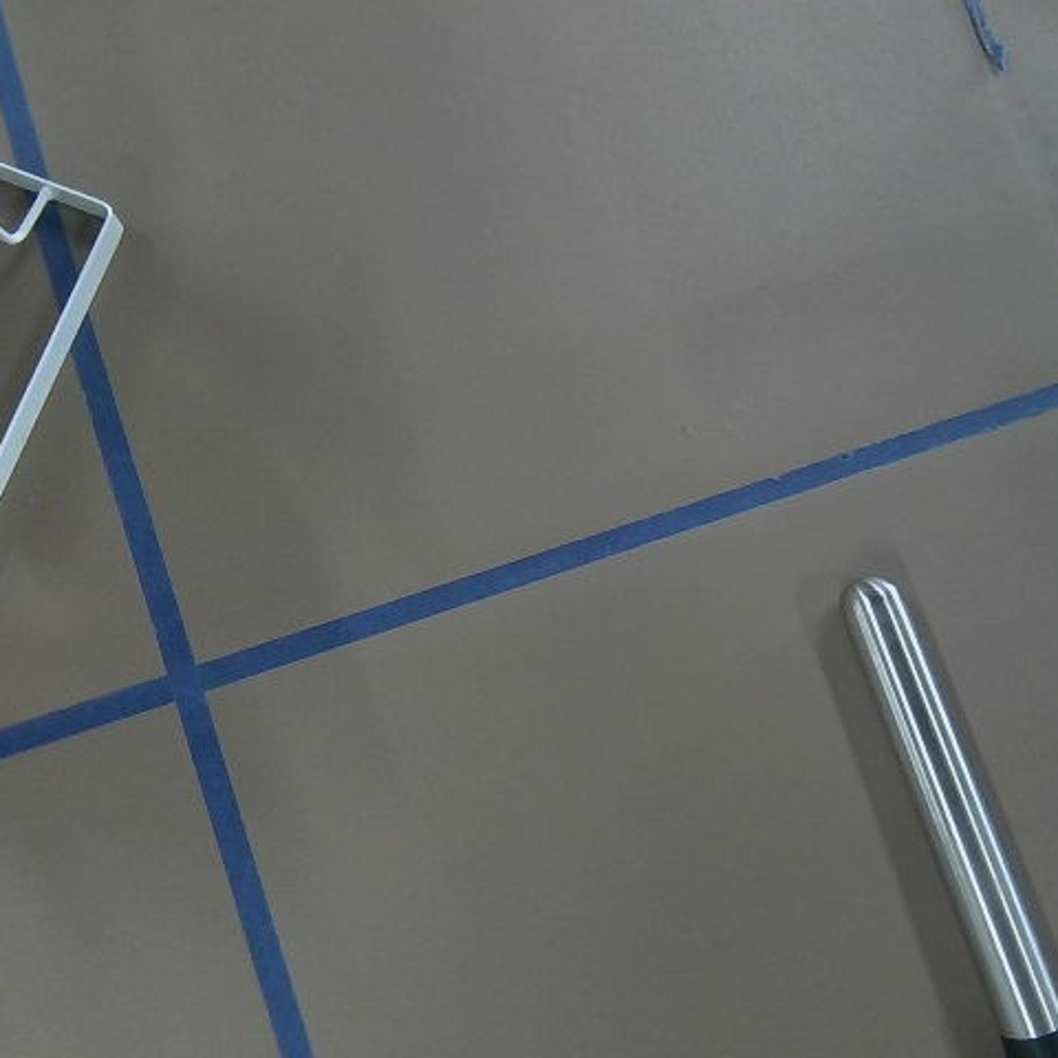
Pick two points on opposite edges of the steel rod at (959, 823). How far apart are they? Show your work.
Actual span: about 2.6 cm
Endpoints: (929, 835), (993, 811)
Span in pixels = sqrt((993 - 929)^2 + (835 - 811)^2) = 68 px
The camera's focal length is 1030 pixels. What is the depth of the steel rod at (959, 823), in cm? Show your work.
Distance from the camera = focal length * actual span / span in pixels = 1030 * 2.6 / 68 = 39.4 cm
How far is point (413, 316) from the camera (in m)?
0.400
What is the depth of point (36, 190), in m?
0.383
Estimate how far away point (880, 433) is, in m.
0.422
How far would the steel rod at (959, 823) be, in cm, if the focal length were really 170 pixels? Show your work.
Distance from the camera = focal length * actual span / span in pixels = 170 * 2.6 / 68 = 6.5 cm
